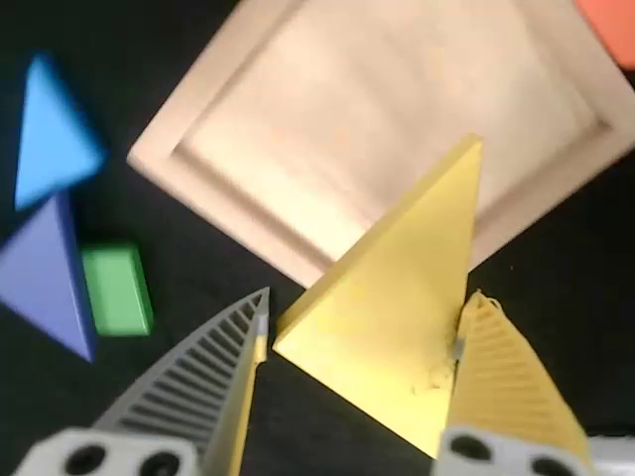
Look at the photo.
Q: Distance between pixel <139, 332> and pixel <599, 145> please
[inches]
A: 7.0 inches
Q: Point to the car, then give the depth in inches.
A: car not visible
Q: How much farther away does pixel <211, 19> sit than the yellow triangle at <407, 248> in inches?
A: 1.0 inches
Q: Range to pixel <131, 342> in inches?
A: 7.4 inches
